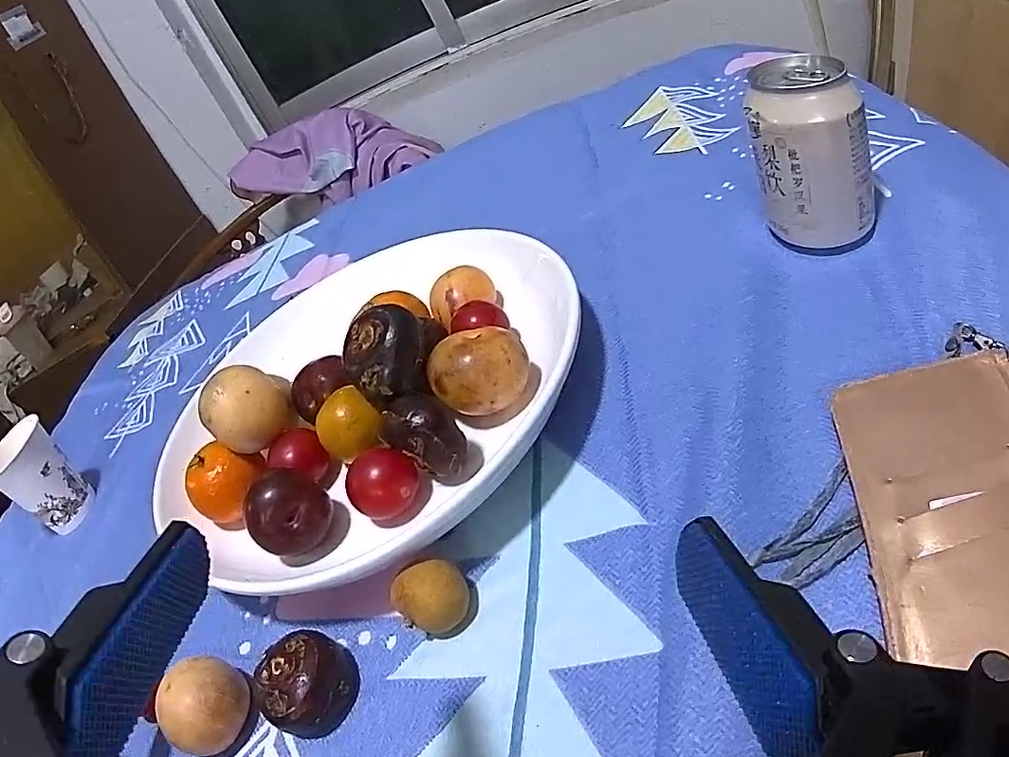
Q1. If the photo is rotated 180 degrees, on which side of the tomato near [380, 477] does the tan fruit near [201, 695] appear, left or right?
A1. right

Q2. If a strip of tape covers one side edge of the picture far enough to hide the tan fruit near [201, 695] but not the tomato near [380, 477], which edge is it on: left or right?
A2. left

